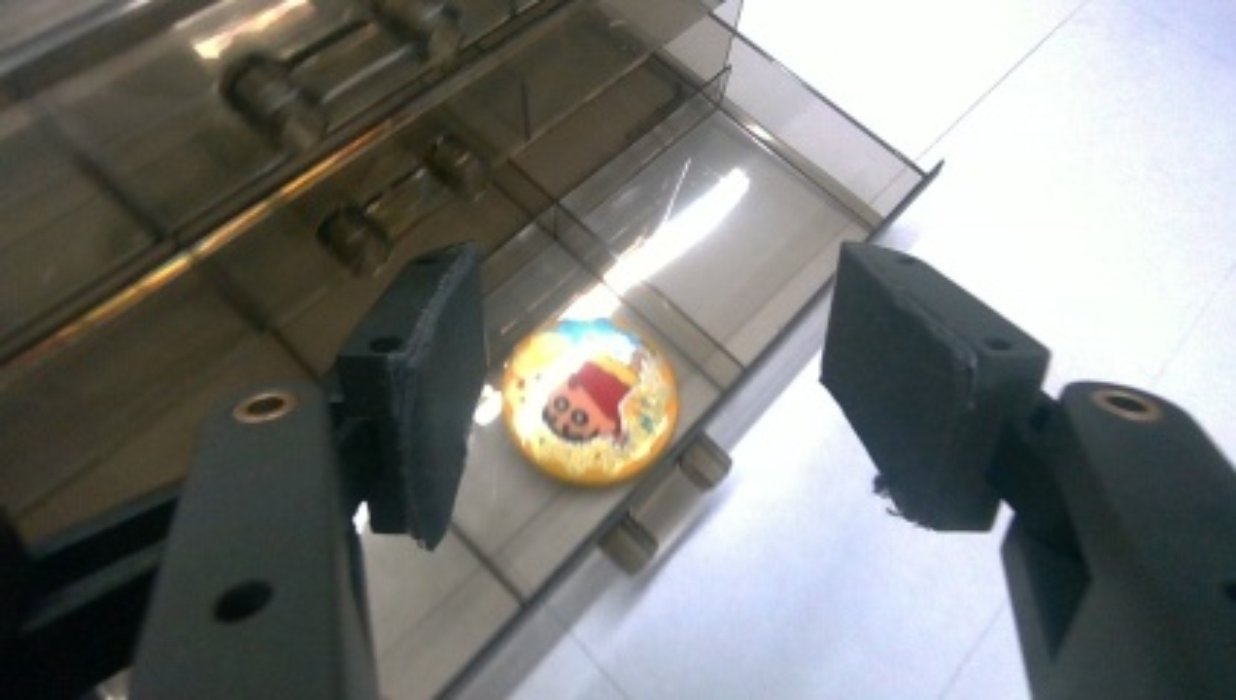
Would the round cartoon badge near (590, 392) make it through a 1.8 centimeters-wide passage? No.
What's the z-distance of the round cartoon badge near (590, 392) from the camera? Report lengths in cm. ~15.6 centimeters.
